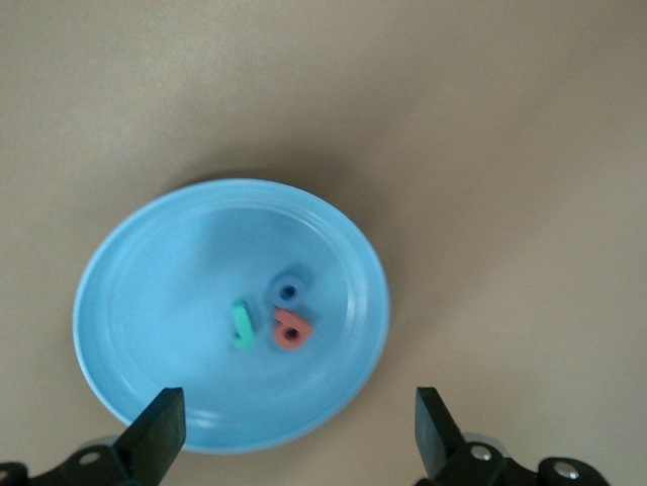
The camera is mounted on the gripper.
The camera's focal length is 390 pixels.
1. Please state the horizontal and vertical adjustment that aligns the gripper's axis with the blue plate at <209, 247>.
2.6 in left; 2.1 in up
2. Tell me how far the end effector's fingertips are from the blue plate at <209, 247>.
5.0 in
